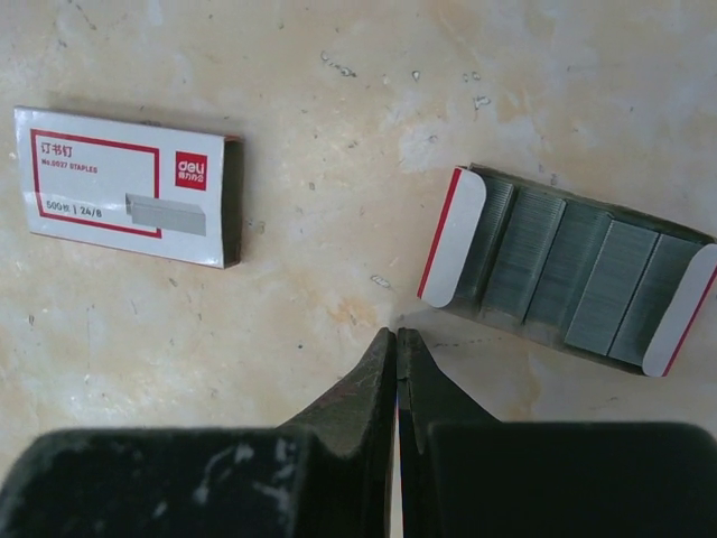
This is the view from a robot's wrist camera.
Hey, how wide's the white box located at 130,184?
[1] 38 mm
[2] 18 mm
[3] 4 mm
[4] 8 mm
[1] 38 mm
